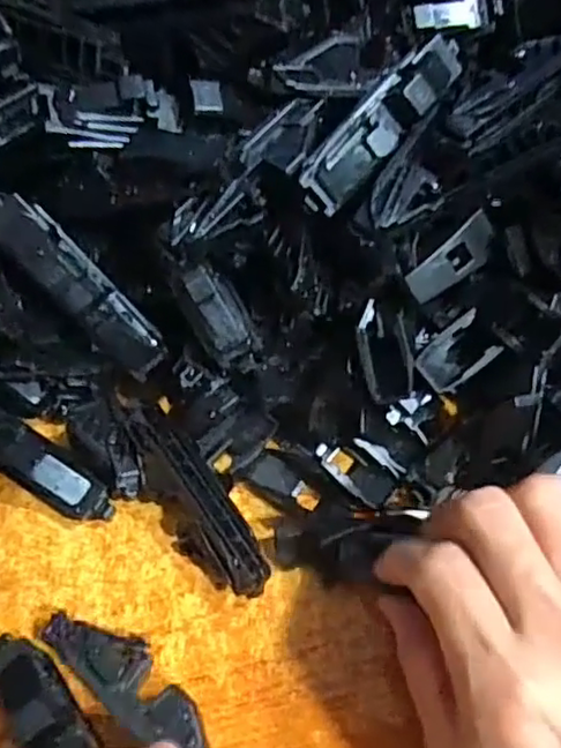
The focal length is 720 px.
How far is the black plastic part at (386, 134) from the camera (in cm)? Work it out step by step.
Edge pixels: (454, 41), (306, 204)
Actual span ≈ 7.4 cm
Span in pixels = √((454 − 306)² + (204 − 41)²) = 220 px
Distance from the camera = focal length × actual span / span in pixels = 720 × 7.4 / 220 = 24.2 cm
